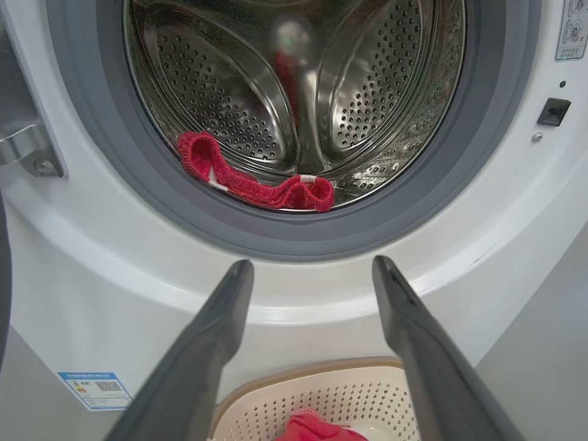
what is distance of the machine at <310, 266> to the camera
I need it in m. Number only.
0.303
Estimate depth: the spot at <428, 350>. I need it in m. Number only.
0.064
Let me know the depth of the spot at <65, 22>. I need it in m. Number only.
0.169
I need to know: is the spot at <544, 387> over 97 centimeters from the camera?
No
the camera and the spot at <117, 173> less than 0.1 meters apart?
No
